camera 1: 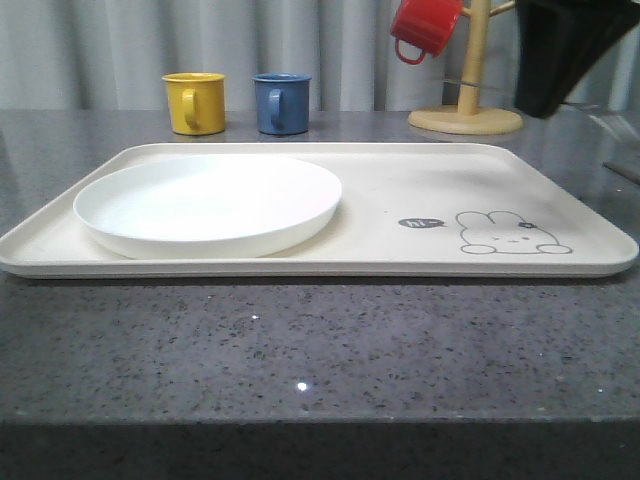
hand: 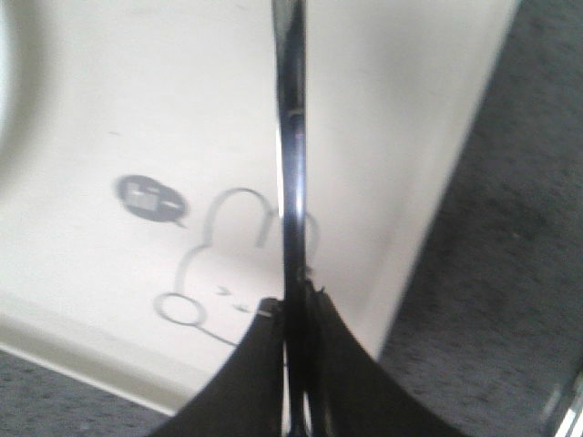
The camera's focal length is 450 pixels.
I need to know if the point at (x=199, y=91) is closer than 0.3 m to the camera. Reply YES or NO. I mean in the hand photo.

YES

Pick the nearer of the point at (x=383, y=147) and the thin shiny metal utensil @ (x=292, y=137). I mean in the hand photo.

The thin shiny metal utensil @ (x=292, y=137)

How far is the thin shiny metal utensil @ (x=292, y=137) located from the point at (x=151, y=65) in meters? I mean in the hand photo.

0.112 m

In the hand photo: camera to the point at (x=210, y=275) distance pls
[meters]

0.202 m

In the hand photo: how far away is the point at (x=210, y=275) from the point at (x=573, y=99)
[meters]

0.174 m

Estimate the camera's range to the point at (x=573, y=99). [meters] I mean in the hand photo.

0.192 m

